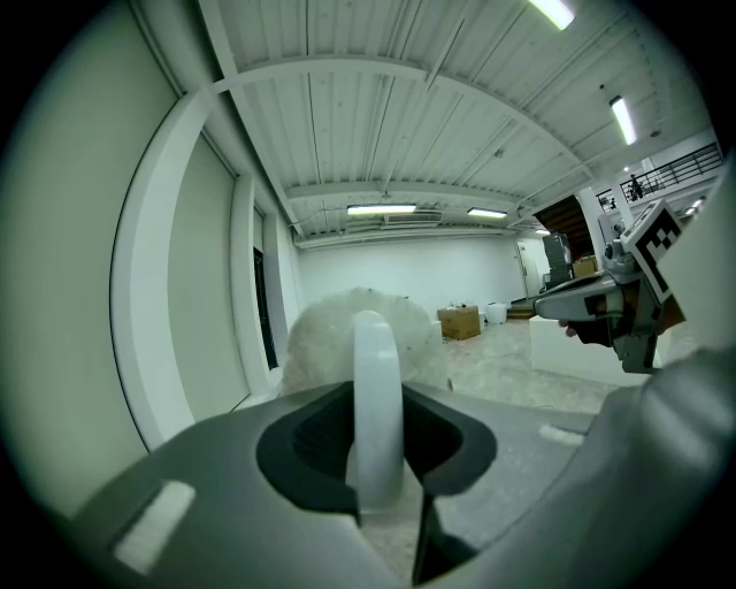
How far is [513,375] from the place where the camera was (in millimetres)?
1433

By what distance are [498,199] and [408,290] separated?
2.565 m

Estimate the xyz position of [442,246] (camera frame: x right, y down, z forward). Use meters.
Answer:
(1.762, -1.200, 3.900)

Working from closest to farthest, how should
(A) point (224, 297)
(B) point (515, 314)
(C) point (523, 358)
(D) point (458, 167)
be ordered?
1. (A) point (224, 297)
2. (C) point (523, 358)
3. (D) point (458, 167)
4. (B) point (515, 314)

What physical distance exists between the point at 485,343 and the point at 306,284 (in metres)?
3.500

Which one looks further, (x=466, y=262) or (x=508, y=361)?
(x=466, y=262)

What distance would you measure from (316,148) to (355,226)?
1.785 meters

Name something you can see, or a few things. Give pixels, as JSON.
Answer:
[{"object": "handle", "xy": [376, 403]}]

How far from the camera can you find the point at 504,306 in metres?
3.458

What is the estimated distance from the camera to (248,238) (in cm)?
129.5

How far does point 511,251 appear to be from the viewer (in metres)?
4.218

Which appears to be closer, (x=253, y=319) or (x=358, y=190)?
(x=253, y=319)

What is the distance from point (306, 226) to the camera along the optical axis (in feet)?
10.262

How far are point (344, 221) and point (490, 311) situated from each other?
12.748 ft

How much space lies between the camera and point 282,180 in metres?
1.882

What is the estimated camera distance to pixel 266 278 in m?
2.027

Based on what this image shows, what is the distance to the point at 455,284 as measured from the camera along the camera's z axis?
3.856m

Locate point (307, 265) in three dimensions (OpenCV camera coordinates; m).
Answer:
(-1.254, -0.650, 3.432)
